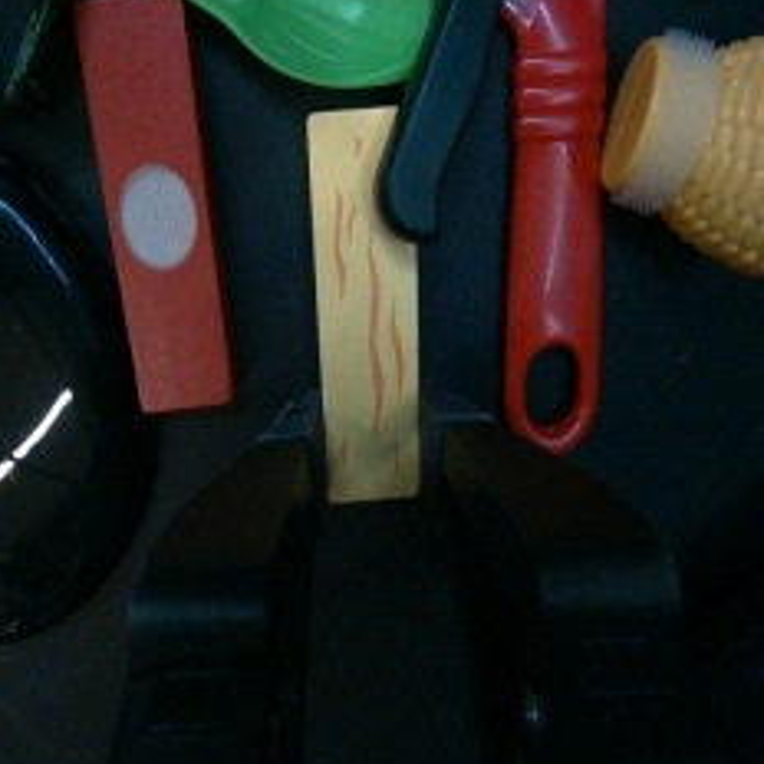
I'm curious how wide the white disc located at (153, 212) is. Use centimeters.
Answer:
1.8 centimeters
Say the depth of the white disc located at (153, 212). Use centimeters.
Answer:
12.1 centimeters
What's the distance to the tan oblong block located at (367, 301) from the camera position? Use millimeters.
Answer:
124 millimeters
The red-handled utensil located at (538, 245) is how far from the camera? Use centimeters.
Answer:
12.3 centimeters
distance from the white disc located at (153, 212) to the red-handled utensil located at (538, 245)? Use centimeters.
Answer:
9.1 centimeters
